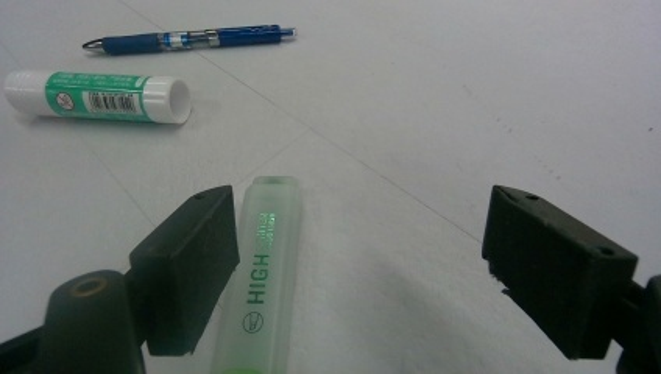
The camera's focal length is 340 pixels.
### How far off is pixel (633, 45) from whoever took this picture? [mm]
222 mm.

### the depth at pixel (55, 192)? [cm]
16.7 cm.

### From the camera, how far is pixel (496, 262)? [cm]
9.0 cm.

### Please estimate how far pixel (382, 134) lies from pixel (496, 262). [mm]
105 mm.

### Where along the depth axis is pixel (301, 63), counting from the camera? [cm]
22.2 cm.

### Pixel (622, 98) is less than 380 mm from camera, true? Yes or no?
Yes.

